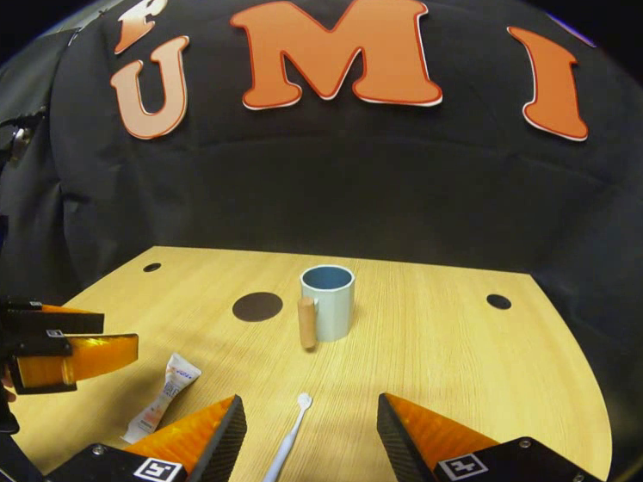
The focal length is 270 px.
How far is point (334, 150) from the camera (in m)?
0.45
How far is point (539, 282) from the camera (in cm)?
48.2
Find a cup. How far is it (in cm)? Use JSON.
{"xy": [328, 303], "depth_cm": 33.7}
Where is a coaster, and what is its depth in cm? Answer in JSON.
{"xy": [257, 305], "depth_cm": 45.2}
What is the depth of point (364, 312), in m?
0.42
